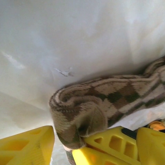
Query: how far sideways is the argyle sock near 124,92 from the tool tip
Result: 0.022 m to the right.
Query: So how far away from us is the argyle sock near 124,92 in this picture?
Result: Roughly 0.102 m.
Query: Where does the argyle sock near 124,92 lie vertically with respect to the gripper's line of approach, according to the wrist camera?
Result: 0.021 m up.
